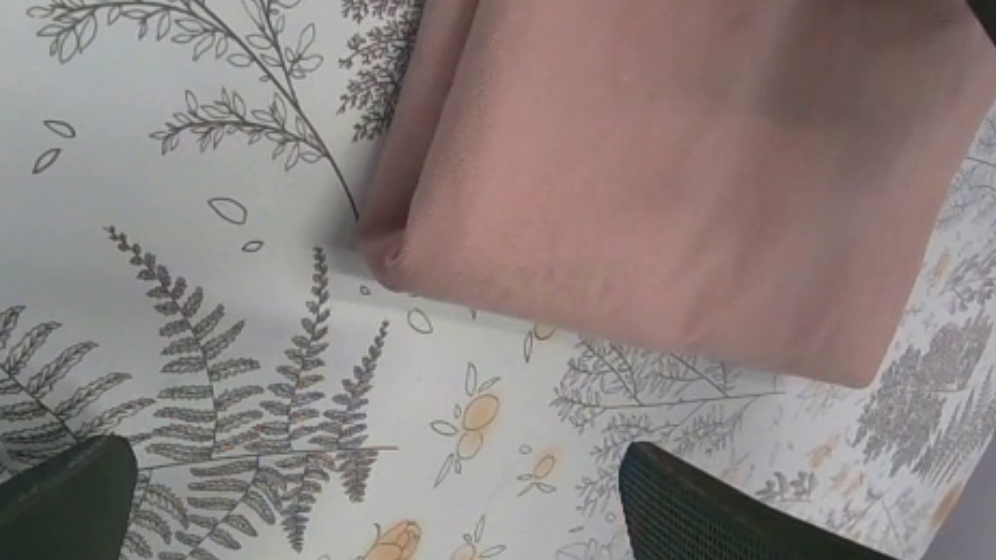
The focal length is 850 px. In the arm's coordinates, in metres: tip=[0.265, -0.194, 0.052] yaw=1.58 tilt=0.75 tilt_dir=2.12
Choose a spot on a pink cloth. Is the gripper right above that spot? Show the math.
Pink cloth: at (703, 82)
Going straight down, the gripper lands at: (259, 371)
Error right in the image ≈ 0.109 m
Error up in the image ≈ 0.048 m
Image right, in the arm's axes = (cos(yaw), sin(yaw)) = (cos(1.58), sin(1.58)) = (-0.009, 1.000)
Image up, in the arm's axes = (-sin(yaw), cos(yaw)) = (-1.000, -0.009)
Move = error right × image right + error up × image up = 0.109 × (-0.009, 1.000) + 0.048 × (-1.000, -0.009) = (-0.049, 0.109) m
Goal = tip + move = (0.265, -0.194) + (-0.049, 0.109) = (0.216, -0.085) m
Length of the move = √((-0.049)² + 0.109²) = 0.120 m
Lined up (within 0.02 m)? 0.120 ≥ 0.02, so no
